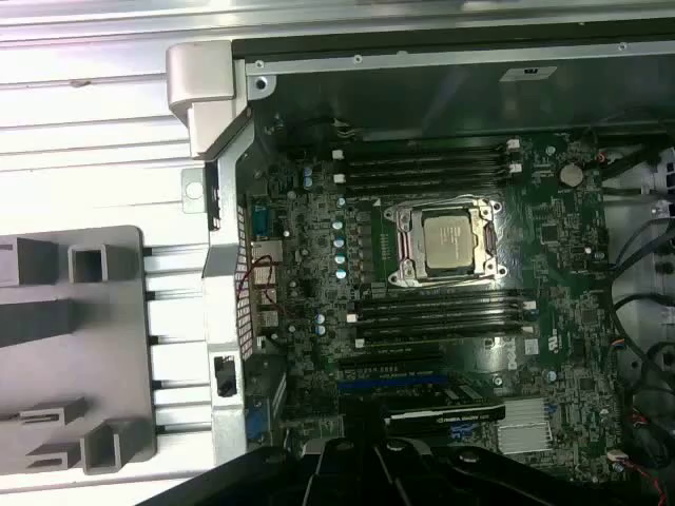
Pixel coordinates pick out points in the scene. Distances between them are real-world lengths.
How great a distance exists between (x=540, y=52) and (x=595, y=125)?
18.7cm

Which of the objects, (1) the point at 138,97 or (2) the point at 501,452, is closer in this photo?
(2) the point at 501,452

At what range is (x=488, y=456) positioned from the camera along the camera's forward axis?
0.365 ft

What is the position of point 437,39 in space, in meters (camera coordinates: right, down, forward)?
(0.052, -0.113, 0.213)

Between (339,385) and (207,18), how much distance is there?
0.35 meters

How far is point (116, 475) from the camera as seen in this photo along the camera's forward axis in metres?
0.36

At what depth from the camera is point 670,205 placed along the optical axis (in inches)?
14.38

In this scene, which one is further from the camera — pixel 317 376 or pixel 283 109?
pixel 317 376

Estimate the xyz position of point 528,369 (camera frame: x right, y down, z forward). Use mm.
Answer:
(166, 95, 357)

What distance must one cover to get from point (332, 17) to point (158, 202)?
0.23 metres

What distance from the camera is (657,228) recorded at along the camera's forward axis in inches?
14.38

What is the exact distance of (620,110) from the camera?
0.32 m

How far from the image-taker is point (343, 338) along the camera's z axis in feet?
1.16

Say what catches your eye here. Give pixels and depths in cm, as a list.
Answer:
- processor socket (445, 245): 35.2 cm
- motherboard (443, 316): 35.6 cm

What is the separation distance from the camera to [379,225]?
0.36 meters

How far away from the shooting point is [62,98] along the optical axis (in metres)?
0.38

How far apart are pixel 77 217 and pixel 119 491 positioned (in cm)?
24.7
